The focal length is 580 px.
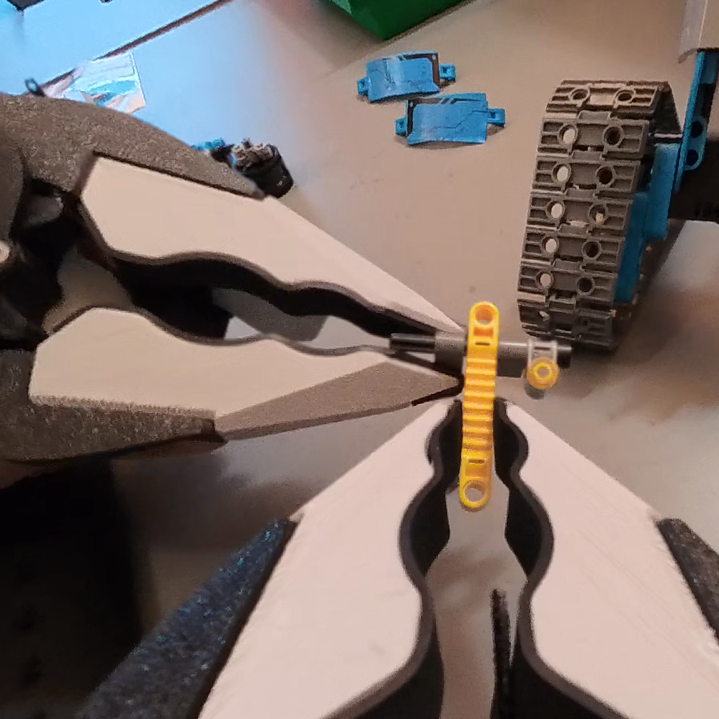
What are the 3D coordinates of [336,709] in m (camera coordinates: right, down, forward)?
(-0.002, 0.040, 0.062)

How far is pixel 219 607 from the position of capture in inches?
3.14

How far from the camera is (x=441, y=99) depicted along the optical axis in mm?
379

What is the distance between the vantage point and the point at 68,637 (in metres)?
0.22

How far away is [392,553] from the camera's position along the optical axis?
0.277 ft

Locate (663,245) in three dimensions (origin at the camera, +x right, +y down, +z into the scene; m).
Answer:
(0.146, -0.053, 0.261)

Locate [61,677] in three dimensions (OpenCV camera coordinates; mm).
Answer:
(-99, 111, 207)

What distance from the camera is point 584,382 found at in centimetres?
22.8

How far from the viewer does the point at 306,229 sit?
0.17 m

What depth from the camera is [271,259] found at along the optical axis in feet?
0.53

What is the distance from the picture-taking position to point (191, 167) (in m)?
0.17

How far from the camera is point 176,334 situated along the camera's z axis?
15.7 centimetres
